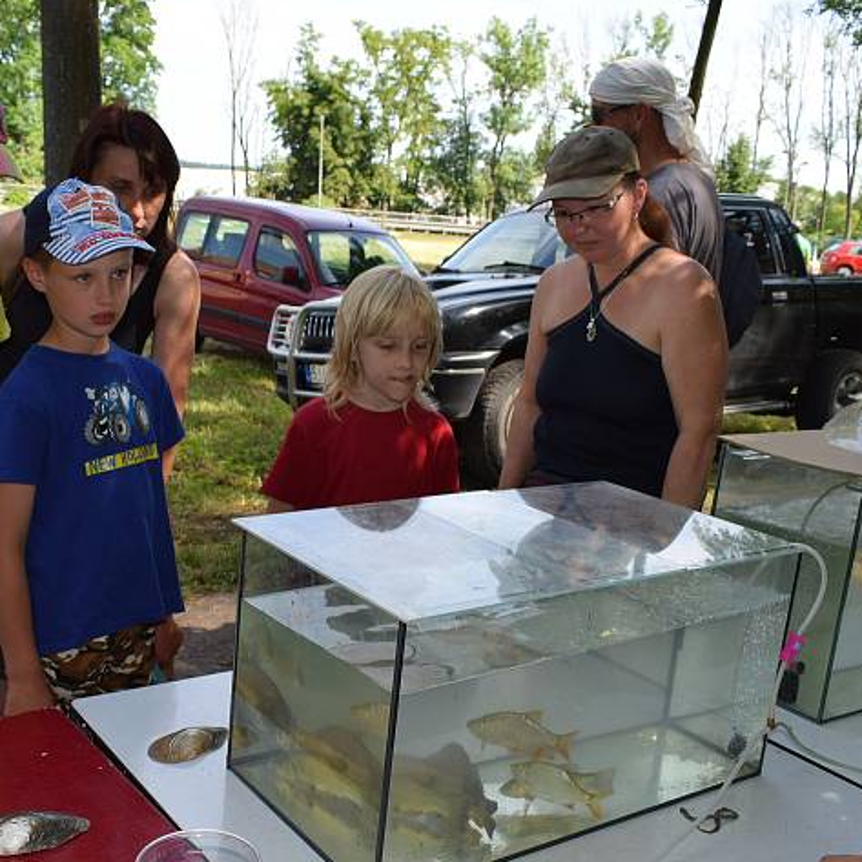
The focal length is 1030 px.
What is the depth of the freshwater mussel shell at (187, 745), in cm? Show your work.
Opposite edges: (149, 758), (227, 730)
Physical span: about 14.1 cm
Span in the image = sqrt((227 - 149)^2 + (758 - 730)^2) = 83 px
Depth = focal length * physical span / span in the image = 1030 * 14.1 / 83 = 175.0 cm
